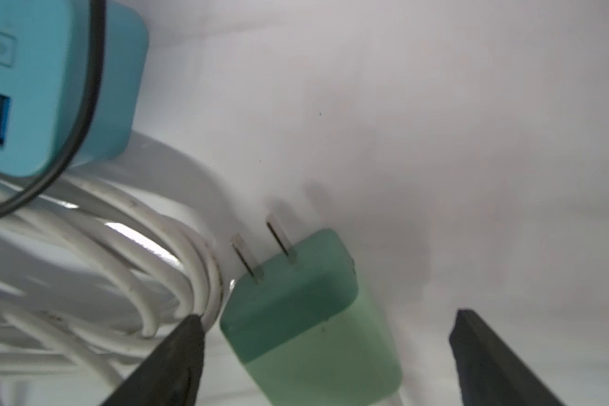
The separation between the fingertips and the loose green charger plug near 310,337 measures 1.5 centimetres.
